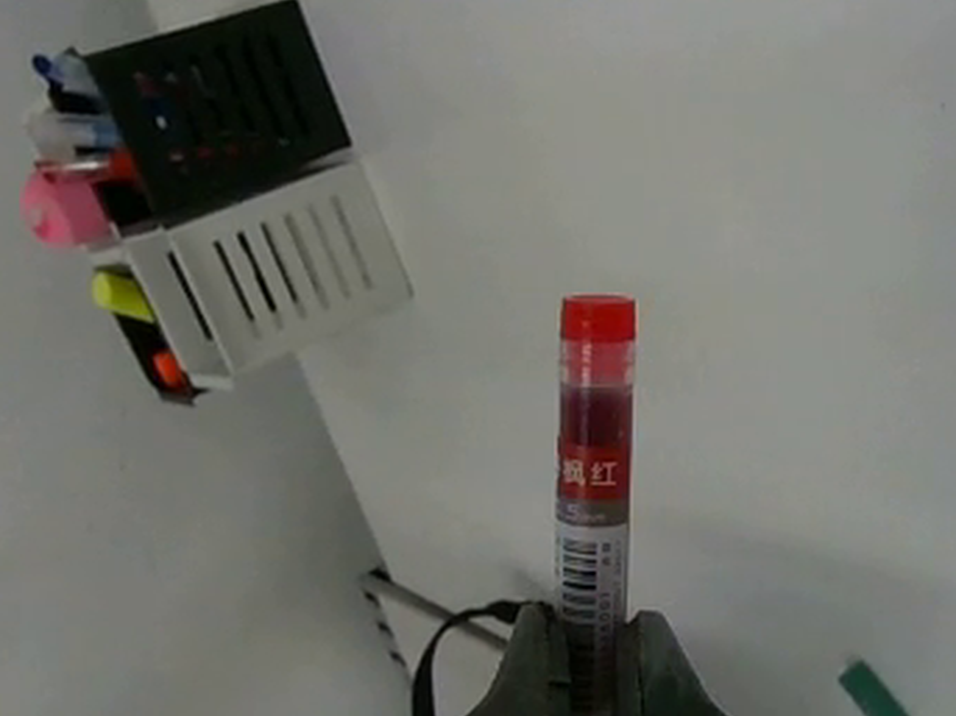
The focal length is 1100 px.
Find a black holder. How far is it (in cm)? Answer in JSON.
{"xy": [224, 112], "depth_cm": 51.0}
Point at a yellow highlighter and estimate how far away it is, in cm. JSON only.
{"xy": [112, 293], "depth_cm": 59.5}
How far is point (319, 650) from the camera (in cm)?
90.0
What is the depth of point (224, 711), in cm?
85.8
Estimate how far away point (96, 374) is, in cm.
76.3
